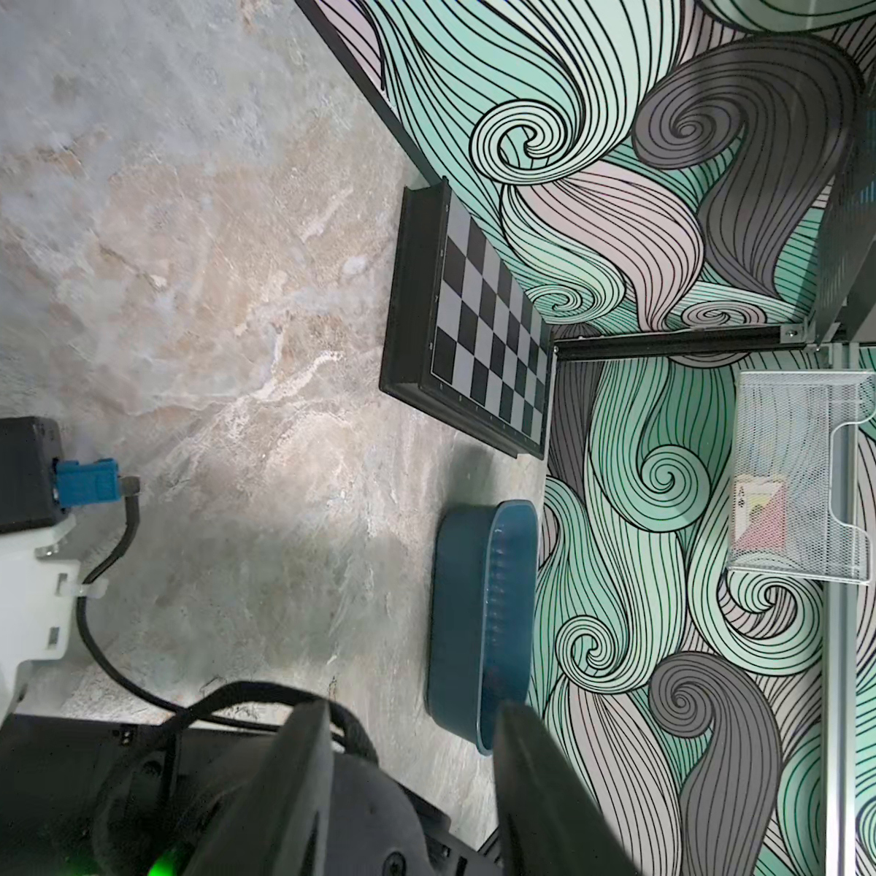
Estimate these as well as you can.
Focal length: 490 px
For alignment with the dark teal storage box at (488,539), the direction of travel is right.
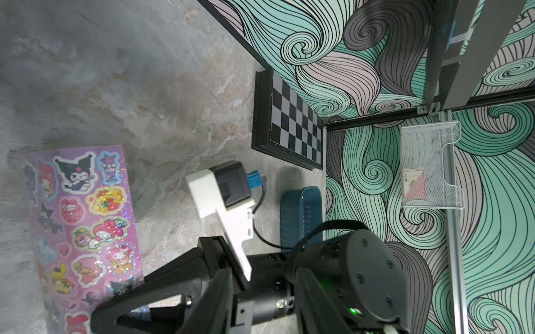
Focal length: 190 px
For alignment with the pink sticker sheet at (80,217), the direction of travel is left.
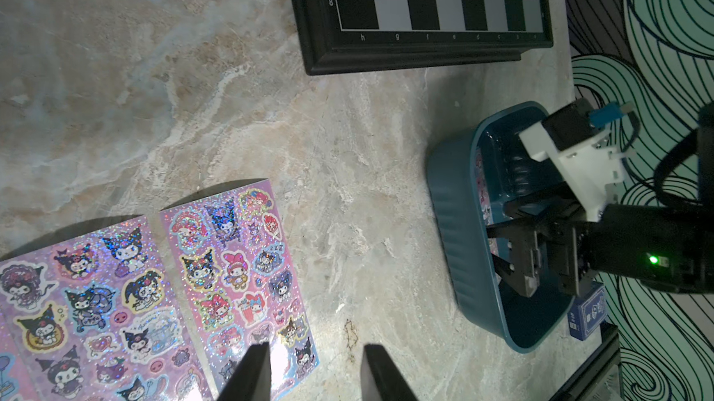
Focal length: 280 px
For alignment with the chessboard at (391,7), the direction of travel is right.
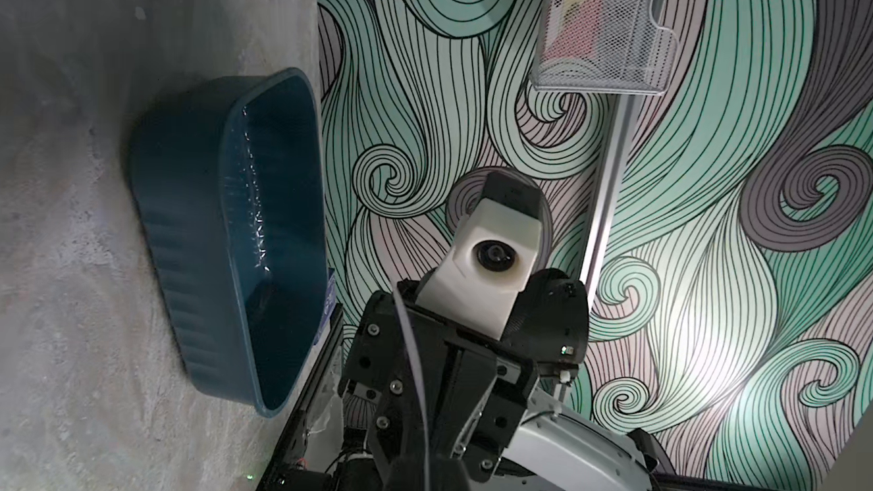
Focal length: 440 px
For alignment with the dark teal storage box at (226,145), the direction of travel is left.
